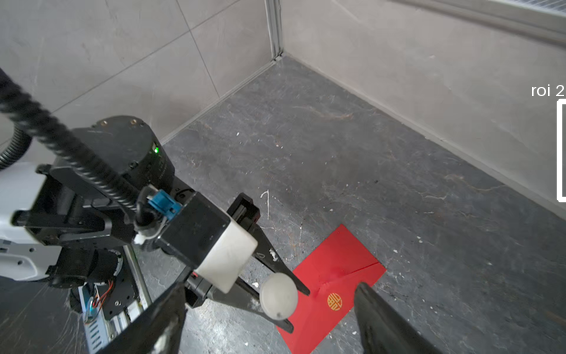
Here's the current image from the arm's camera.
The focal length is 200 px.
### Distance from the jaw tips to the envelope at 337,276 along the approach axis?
196 mm

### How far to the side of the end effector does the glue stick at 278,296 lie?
right: 6 mm

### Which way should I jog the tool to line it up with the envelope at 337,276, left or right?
right

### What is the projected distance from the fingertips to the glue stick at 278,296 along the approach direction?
21 mm

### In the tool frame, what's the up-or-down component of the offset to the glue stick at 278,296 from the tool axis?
down: 37 mm

